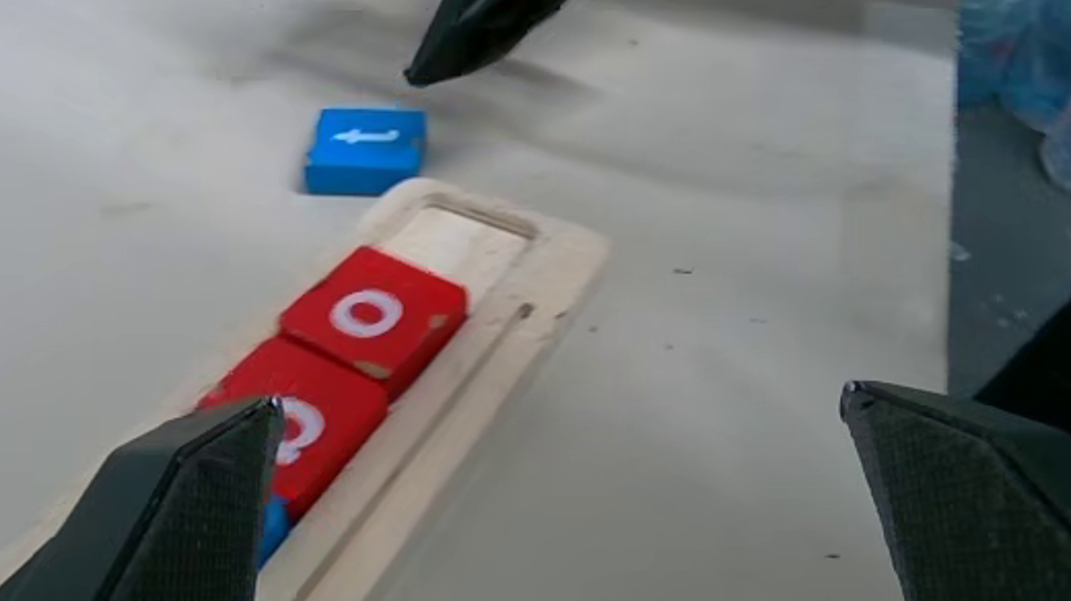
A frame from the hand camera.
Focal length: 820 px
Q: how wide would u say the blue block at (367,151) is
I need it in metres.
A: 0.030
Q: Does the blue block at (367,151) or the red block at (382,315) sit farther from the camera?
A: blue block
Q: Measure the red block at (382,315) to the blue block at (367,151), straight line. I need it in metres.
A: 0.066
